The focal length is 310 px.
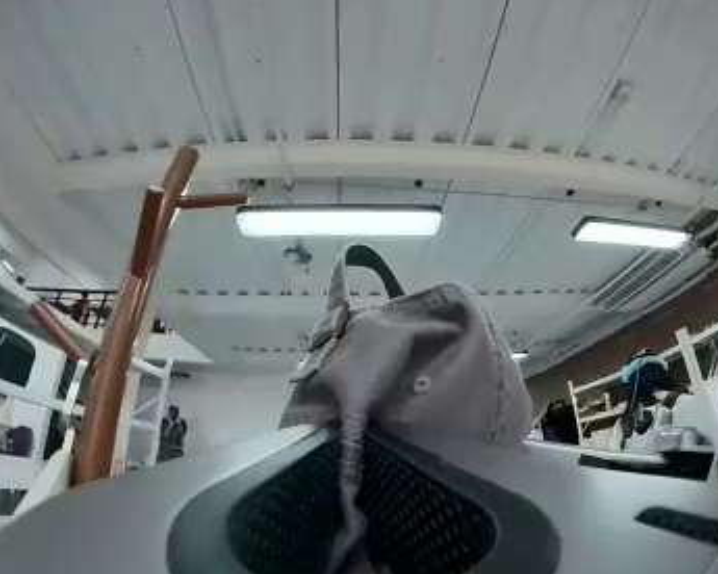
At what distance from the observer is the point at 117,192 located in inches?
74.94

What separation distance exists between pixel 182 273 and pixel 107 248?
77.4cm

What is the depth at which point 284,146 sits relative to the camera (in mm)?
1625

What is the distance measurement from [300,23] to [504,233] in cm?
217.8

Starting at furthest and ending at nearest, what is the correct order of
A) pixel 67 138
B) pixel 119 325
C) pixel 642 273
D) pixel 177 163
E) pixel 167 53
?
pixel 642 273, pixel 67 138, pixel 167 53, pixel 177 163, pixel 119 325

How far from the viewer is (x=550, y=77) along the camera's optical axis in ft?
4.251

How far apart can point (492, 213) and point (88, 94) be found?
2.792 m

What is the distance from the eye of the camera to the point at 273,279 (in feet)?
10.207

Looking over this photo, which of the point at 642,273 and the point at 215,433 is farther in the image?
the point at 215,433

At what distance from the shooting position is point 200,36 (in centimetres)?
108.6

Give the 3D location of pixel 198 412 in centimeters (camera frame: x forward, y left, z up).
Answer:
(468.2, 260.8, -210.6)

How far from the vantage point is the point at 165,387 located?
7.600ft

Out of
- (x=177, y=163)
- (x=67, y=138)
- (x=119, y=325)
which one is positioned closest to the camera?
(x=119, y=325)

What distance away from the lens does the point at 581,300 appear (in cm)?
371.9

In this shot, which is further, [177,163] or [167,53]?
[167,53]

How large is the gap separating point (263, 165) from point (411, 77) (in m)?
0.895

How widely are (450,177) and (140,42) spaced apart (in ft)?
5.879

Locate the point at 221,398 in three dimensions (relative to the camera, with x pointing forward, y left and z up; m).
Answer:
(4.807, 2.237, -1.858)

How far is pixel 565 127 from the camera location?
1572 millimetres

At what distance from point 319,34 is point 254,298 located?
2755mm

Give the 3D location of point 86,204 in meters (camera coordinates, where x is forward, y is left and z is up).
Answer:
(1.963, 2.164, 0.623)

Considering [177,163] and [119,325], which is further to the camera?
[177,163]

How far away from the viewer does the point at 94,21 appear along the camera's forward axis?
901 millimetres
